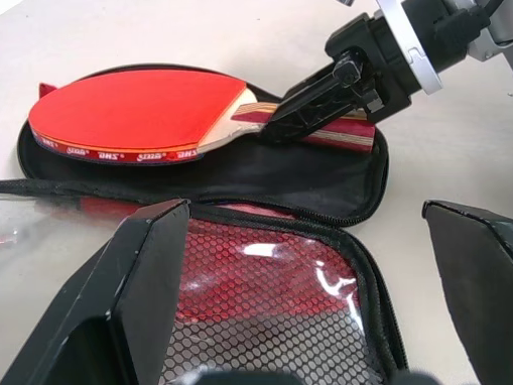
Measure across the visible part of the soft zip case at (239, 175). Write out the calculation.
True size ≈ 23.6 cm
Opposite edges: (24, 170), (386, 179)
Size in the image = sqrt((386 - 24)^2 + (179 - 170)^2) = 362 px
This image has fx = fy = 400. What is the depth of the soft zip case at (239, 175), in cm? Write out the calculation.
Distance from the camera = focal length * true size / size in the image = 400 * 23.6 / 362 = 26.1 cm
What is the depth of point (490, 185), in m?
0.270
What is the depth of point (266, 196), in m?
0.248
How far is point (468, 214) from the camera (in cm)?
8.4
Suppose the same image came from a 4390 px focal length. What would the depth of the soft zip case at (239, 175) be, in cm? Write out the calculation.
Distance from the camera = focal length * true size / size in the image = 4390 * 23.6 / 362 = 286.2 cm
